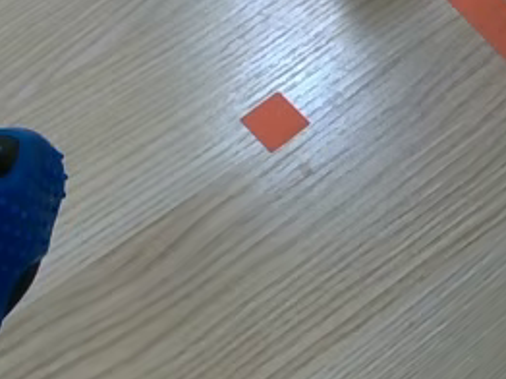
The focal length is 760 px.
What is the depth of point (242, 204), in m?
0.294
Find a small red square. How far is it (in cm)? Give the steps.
Position in the image: (273, 120)
Edge pixels: (258, 138), (292, 104)
Size in pixels = √((292 - 258)² + (138 - 104)²) = 48 px
True size ≈ 2.0 cm
Depth = focal length · true size / size in pixels = 760 · 2.0 / 48 = 31.7 cm
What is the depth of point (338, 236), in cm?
28.7
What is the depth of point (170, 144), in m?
0.305
